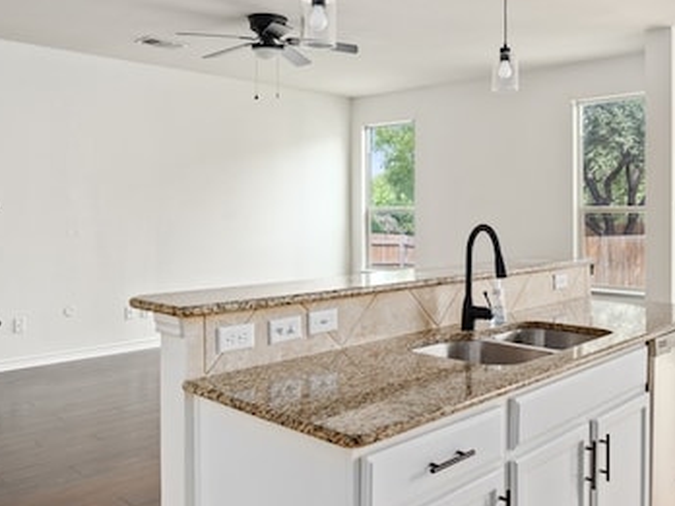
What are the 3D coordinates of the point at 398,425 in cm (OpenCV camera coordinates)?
(14, 37, 146)

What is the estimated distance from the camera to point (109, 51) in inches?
235

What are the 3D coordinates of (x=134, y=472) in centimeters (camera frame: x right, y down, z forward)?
(-98, 108, 359)

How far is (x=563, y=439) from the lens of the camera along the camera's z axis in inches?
76.6

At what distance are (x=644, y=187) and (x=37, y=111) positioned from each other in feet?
16.7

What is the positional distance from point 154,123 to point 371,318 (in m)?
4.89

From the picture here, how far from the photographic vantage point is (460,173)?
7052 mm

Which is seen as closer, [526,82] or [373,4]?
[373,4]

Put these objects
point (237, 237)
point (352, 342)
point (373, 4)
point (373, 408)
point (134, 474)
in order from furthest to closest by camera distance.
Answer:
point (237, 237), point (373, 4), point (134, 474), point (352, 342), point (373, 408)

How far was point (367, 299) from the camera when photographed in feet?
7.51

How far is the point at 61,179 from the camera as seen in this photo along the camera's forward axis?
6081 mm

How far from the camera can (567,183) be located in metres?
6.10

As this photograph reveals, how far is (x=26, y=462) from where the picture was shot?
3823mm

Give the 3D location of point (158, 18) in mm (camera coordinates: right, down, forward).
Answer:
(-1240, -1661, 4833)

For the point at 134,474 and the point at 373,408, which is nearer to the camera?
the point at 373,408

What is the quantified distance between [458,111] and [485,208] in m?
1.11

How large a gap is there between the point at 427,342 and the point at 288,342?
1.69 ft

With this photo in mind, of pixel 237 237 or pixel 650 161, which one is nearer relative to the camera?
pixel 650 161

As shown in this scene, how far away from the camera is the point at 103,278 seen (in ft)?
20.9

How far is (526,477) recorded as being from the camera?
181 cm

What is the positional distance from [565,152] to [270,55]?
10.1ft

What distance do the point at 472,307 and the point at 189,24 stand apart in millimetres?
3533

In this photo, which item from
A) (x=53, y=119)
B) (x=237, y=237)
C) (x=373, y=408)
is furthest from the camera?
(x=237, y=237)
